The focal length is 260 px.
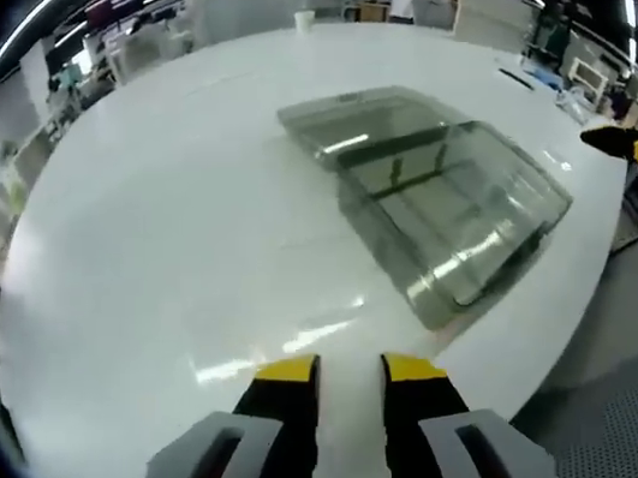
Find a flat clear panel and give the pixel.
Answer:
(352, 115)

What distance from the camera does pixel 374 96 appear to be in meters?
0.253

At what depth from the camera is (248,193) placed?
0.685 ft

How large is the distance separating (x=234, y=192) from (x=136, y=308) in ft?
0.418

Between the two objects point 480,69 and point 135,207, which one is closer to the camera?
point 135,207

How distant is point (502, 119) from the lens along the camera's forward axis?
0.286 m

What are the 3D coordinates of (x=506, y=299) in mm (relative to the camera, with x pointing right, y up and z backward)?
(130, -42, -140)

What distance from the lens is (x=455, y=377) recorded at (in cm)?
11.7

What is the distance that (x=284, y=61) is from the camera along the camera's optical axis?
0.427 m

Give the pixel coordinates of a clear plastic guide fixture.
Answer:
[460,211]

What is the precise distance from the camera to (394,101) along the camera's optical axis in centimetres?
25.0

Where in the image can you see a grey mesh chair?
(630, 429)

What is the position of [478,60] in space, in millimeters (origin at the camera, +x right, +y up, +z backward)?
(469, 558, -523)

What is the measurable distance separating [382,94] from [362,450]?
12.84 inches

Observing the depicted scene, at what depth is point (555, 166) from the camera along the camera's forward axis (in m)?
0.225

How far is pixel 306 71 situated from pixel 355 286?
395mm

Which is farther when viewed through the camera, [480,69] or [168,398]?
[480,69]

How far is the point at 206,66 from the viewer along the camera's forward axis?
49.5cm

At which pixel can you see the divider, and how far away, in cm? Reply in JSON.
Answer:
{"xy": [412, 147], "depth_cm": 18.0}

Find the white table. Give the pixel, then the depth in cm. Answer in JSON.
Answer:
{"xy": [154, 229], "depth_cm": 19.6}

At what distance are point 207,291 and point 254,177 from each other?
0.110m

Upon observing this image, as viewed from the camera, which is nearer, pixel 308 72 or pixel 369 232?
pixel 369 232
